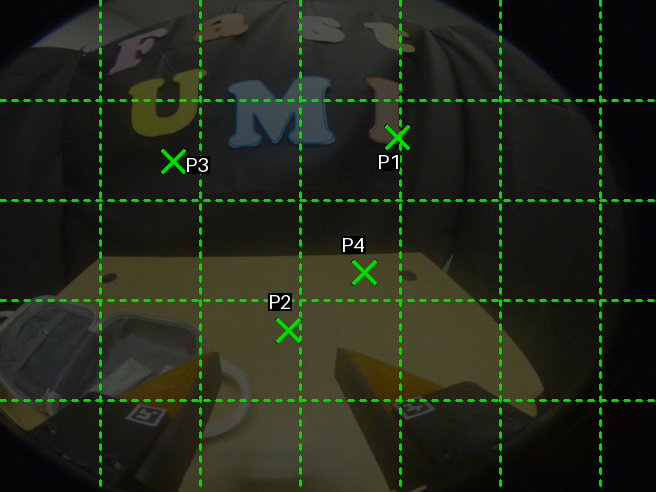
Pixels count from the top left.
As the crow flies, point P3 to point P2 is seven hundred thirty millimetres.
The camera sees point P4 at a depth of six hundred forty millimetres.
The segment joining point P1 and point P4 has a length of five hundred fifty-five millimetres.
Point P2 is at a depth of four hundred seven millimetres.
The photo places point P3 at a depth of six hundred forty-two millimetres.
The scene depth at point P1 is seven hundred forty-eight millimetres.
